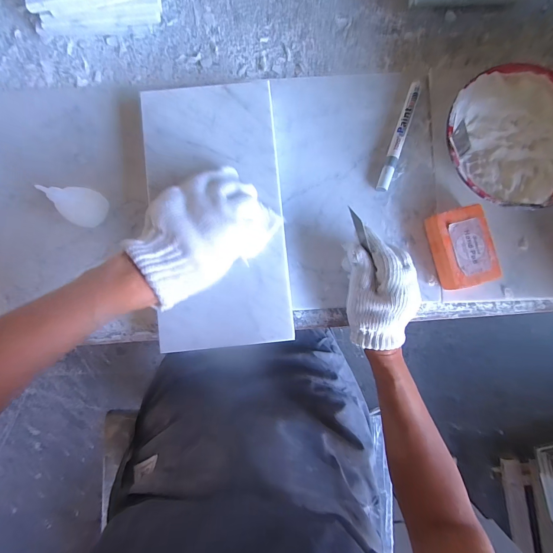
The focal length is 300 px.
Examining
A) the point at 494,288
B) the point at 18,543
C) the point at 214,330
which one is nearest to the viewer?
the point at 214,330

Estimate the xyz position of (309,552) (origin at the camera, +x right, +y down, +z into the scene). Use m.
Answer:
(0.021, 0.170, 0.183)

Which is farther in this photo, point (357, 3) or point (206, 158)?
point (357, 3)

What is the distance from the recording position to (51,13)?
0.368 m

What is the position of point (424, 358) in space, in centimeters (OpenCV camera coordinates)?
(58.2, 32.3, 116.6)

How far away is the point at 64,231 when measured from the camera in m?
0.387

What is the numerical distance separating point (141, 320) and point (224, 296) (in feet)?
0.435

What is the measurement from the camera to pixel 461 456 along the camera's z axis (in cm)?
109.7

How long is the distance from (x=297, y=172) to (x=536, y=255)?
1.077 ft

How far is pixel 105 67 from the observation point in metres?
0.404

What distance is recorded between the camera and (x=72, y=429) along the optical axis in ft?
3.879

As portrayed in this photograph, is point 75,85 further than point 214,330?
Yes

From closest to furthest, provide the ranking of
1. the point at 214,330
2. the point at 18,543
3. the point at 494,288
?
the point at 214,330
the point at 494,288
the point at 18,543

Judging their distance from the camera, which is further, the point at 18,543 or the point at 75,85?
the point at 18,543

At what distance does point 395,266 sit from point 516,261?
0.199 meters

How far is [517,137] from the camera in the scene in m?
0.339

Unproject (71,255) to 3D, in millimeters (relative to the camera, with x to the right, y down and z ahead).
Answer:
(-265, -27, 384)

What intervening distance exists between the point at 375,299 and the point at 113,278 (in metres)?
0.250

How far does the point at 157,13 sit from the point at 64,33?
133 mm

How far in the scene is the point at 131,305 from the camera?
23.8 cm

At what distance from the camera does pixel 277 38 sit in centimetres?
40.5

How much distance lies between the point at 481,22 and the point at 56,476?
5.886 ft

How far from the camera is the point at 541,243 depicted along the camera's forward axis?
1.255 ft
